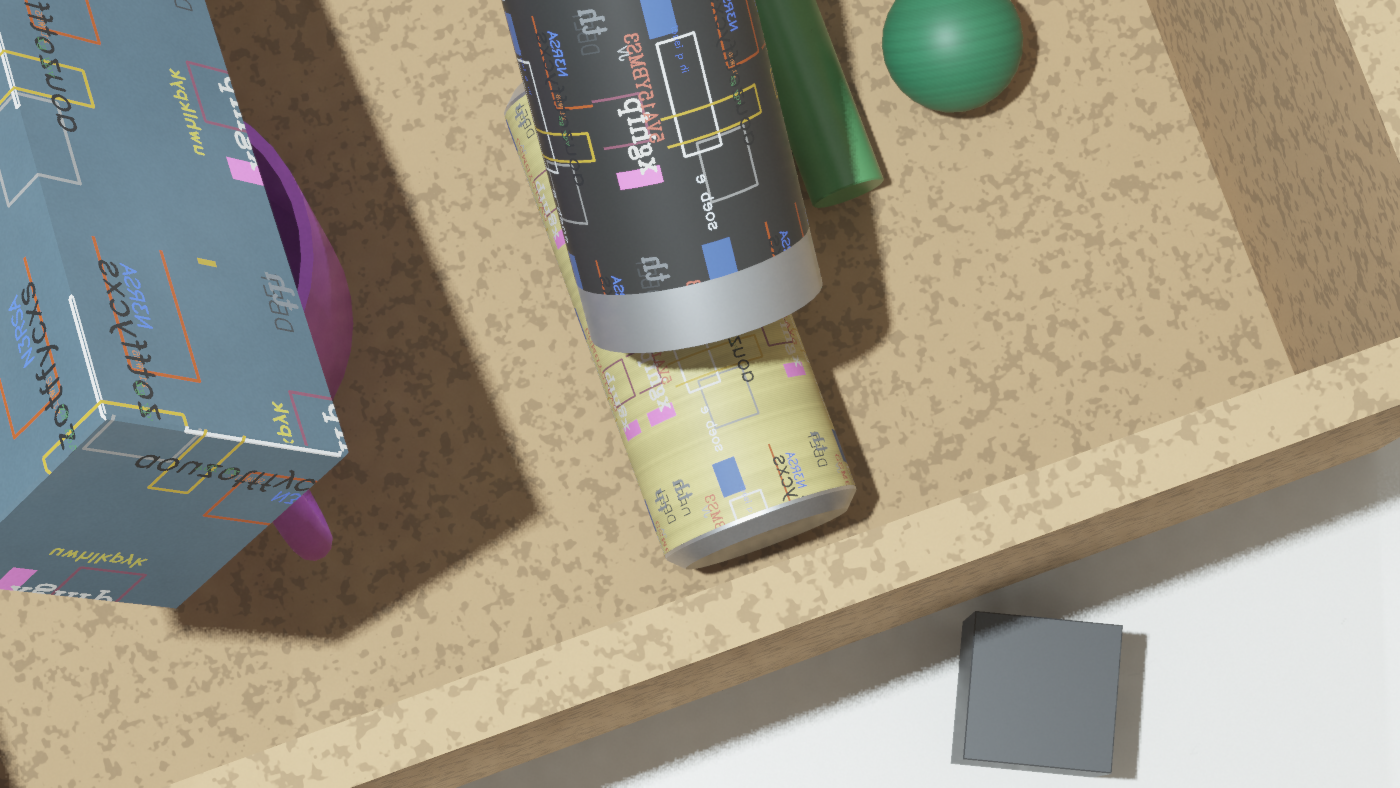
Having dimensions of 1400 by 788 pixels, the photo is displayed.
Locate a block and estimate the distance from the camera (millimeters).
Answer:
(1037,694), 824 millimeters

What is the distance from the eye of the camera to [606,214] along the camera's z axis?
760mm

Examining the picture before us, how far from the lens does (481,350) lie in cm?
87.2

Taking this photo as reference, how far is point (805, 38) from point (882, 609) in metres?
0.182

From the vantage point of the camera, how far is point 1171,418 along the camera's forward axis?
870 mm

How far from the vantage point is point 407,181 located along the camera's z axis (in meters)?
0.878

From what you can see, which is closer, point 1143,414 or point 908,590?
point 908,590

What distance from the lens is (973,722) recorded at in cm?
82.3

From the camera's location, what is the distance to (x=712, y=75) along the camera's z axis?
75.1cm

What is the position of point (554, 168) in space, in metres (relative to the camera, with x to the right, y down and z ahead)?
(-0.035, -0.054, 0.769)

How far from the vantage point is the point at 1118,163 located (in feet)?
2.889

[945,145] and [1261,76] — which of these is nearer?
[1261,76]

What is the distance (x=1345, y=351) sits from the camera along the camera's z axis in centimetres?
81.2

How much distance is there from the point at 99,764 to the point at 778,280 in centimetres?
23.5

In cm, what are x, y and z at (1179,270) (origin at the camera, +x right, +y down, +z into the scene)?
(13.1, -3.4, 87.6)

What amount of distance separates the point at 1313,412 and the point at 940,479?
0.180 metres

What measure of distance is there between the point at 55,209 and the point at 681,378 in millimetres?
202

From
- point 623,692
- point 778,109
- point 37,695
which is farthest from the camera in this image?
point 37,695
